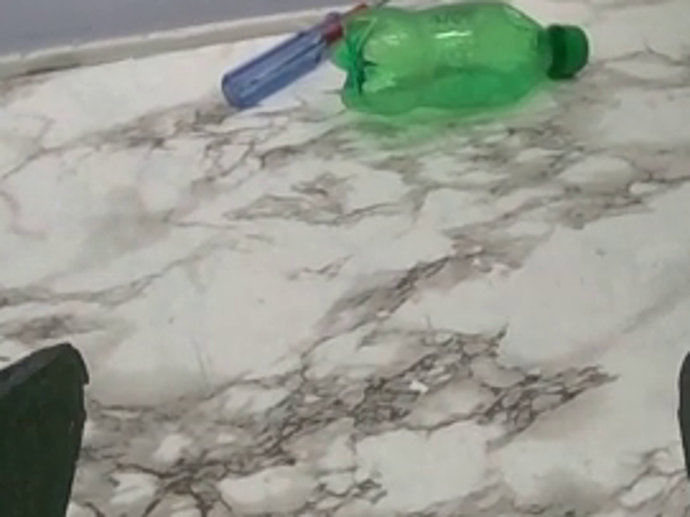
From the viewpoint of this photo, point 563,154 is 57.4 cm away.
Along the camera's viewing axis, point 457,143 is 58.2 cm out.
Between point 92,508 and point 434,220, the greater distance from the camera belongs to point 434,220.
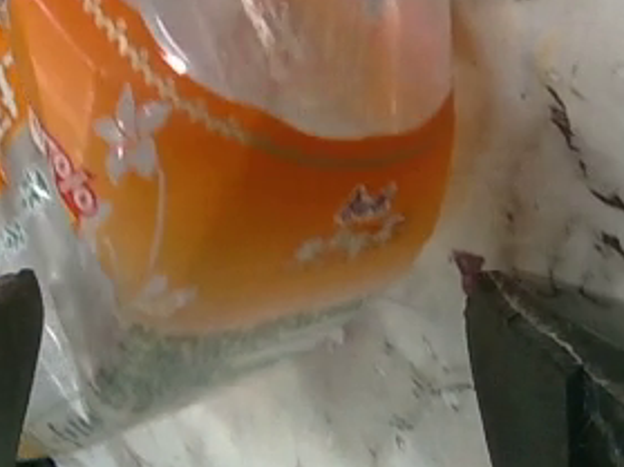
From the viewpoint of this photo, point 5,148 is 14.0 cm away.
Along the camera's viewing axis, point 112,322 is 13.2 cm out.
